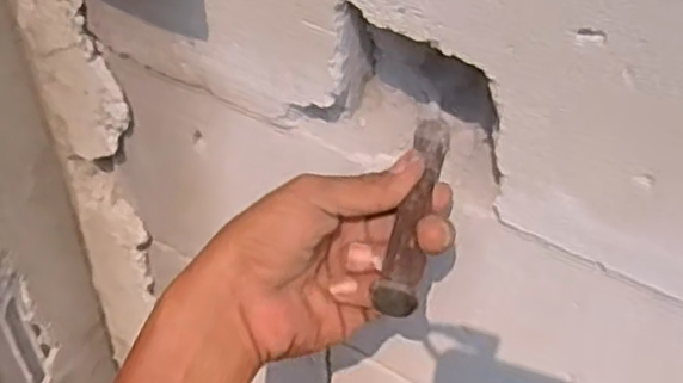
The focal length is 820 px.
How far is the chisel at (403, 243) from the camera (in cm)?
43.5
